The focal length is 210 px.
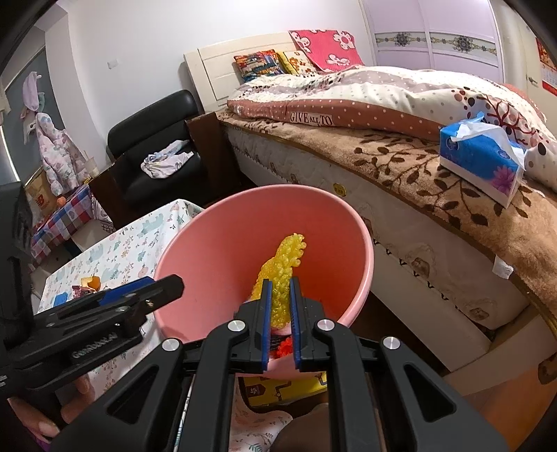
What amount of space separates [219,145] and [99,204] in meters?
0.844

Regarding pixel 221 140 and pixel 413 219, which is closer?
pixel 413 219

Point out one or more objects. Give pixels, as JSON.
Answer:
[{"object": "foam net", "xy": [278, 274]}]

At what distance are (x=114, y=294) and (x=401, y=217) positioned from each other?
411 mm

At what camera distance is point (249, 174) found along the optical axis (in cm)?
117.2

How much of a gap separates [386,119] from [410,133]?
5.6 centimetres

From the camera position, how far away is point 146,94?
1270 millimetres

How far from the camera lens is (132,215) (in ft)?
3.595

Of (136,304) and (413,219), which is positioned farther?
(413,219)

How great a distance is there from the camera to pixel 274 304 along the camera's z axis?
0.112 m

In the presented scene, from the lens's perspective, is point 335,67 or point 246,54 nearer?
point 246,54

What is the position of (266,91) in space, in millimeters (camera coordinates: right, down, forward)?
(-61, -660, 877)

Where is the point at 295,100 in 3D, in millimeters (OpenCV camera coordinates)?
(47, -397, 573)

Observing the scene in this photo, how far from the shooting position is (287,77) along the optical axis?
127.2 cm

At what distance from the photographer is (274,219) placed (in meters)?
0.285

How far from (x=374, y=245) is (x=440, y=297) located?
195 millimetres

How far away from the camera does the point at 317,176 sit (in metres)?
0.540

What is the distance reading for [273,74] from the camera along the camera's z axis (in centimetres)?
141.3
